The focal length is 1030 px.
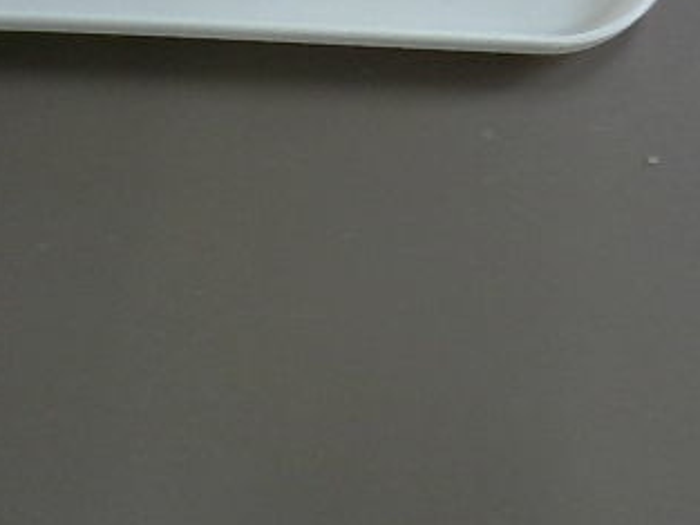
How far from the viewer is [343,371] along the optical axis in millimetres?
282

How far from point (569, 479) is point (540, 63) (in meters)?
0.12

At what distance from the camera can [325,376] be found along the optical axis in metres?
0.28

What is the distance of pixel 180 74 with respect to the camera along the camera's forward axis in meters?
0.30

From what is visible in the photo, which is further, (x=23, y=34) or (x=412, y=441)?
(x=23, y=34)

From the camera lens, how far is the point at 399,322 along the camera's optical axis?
28.5cm

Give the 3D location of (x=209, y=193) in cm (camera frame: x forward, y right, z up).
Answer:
(29.5, -4.0, 2.0)

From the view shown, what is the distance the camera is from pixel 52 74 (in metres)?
0.30

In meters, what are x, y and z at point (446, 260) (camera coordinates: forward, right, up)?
(0.289, 0.027, 0.001)

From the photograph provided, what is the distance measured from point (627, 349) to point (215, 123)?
5.21 inches

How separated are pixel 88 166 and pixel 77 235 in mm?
21

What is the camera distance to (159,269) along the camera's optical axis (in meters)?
0.29

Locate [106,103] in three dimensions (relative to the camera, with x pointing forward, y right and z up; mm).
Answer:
(302, -71, 46)

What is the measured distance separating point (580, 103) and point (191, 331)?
0.13 metres

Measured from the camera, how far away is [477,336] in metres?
0.28

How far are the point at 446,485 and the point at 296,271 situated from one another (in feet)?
0.23

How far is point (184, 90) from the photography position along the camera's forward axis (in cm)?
30.3

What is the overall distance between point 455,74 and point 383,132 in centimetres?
2.7

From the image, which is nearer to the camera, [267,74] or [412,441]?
[412,441]

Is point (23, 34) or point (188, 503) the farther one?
point (23, 34)

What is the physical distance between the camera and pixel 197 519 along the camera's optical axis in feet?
0.90
